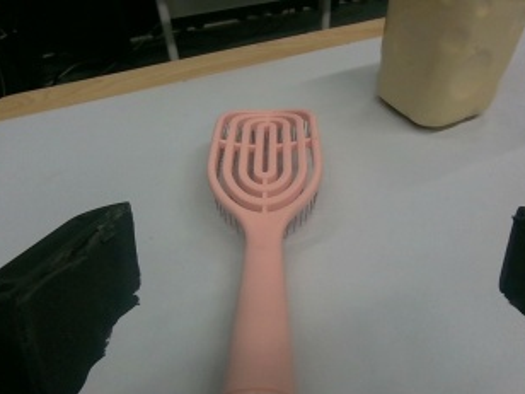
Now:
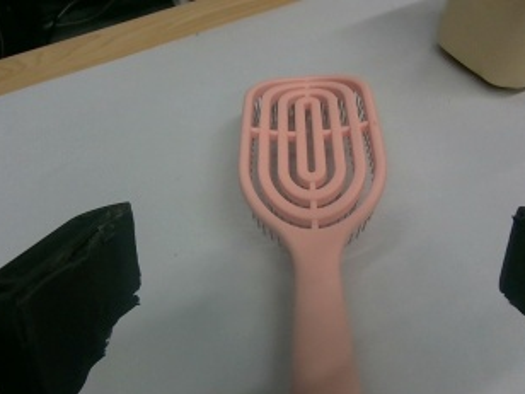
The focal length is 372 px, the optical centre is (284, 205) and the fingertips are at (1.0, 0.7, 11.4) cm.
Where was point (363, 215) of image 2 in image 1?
[304, 202]
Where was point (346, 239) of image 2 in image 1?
[288, 220]
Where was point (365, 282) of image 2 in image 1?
[305, 260]
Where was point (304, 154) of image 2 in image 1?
[260, 160]
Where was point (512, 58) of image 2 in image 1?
[428, 102]
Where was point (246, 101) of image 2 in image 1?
[217, 124]
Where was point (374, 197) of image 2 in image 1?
[312, 187]
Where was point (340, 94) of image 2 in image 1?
[292, 120]
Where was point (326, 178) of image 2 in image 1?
[276, 176]
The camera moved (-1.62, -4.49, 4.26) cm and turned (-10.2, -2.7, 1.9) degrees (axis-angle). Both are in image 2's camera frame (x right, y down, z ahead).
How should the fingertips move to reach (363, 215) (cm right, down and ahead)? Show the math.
Match in image 1: (304, 202)
Lens distortion: small
Without the rotation = (304, 202) rotated by (10.2, 2.7, -1.9) degrees = (321, 134)
Parallax in y = 134 − 215 = -81 px
Pixels from centre = 134 − 205 = -71 px
Depth = (focal length × move down − pixels from centre × move ahead) / parallax = (372 × (-4.49) − (-71) × 4.26) / (-81) = (-1670.28 − (-302.46)) / (-81) = -1367.82 / (-81) = 16.9 cm
Right of the camera = (x − centre x) × depth / focal length = (363 − 284) × 16.9 / 372 = 3.6 cm
Down from the camera = (y − centre y) × depth / focal length = (215 − 205) × 16.9 / 372 = 0.5 cm
From the fingertips = (right, down, depth) − fingertips = (3.6, 0.5, 16.9) − (1.0, 0.7, 11.4) = (2.6, -0.2, 5.5) cm
Between the fingers? no
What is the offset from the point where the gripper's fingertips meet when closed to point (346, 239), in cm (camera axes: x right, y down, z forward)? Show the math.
Match in image 1: (288, 220)
Lens distortion: small
Without the rotation = (288, 220) rotated by (10.2, 2.7, -1.9) degrees = (305, 153)
Parallax in y = 153 − 239 = -86 px
Pixels from centre = 153 − 205 = -52 px
Depth = (focal length × move down − pixels from centre × move ahead) / parallax = (372 × (-4.49) − (-52) × 4.26) / (-86) = (-1670.28 − (-221.52)) / (-86) = -1448.76 / (-86) = 16.8 cm
Right of the camera = (x − centre x) × depth / focal length = (346 − 284) × 16.8 / 372 = 2.8 cm
Down from the camera = (y − centre y) × depth / focal length = (239 − 205) × 16.8 / 372 = 1.5 cm
From the fingertips = (right, down, depth) − fingertips = (2.8, 1.5, 16.8) − (1.0, 0.7, 11.4) = (1.8, 0.8, 5.4) cm
Between the fingers? no
